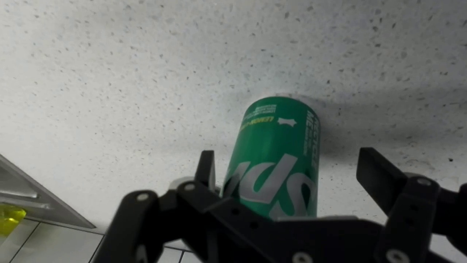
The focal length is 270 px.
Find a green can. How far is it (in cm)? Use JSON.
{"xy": [271, 177], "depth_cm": 14.1}
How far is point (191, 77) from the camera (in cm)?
19.4
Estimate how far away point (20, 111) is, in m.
0.290
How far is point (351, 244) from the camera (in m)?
0.082
